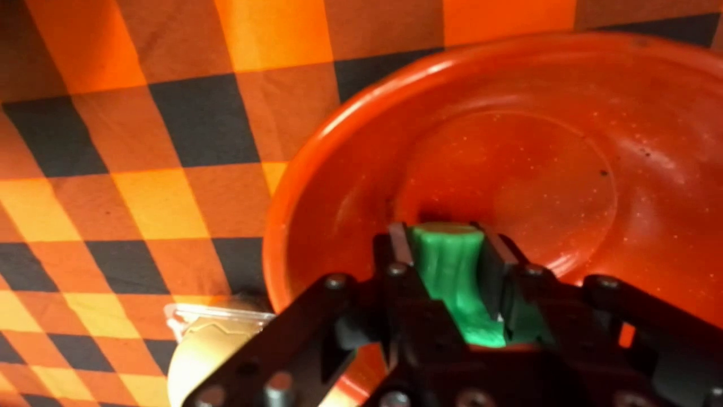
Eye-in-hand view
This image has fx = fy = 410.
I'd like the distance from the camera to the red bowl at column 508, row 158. About 0.157 m.
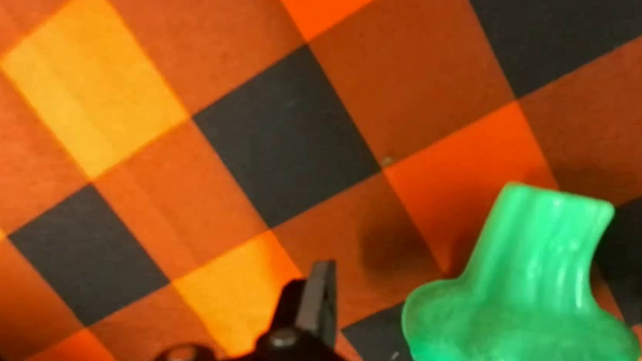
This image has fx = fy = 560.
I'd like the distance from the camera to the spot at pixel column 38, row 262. About 0.200 m.
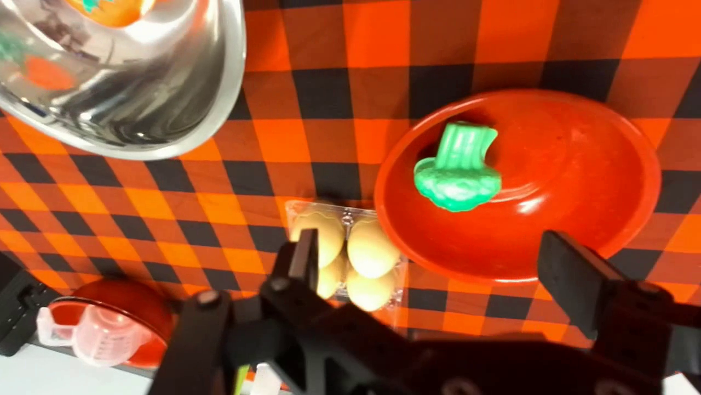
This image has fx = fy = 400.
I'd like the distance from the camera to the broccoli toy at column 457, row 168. About 0.261 m.
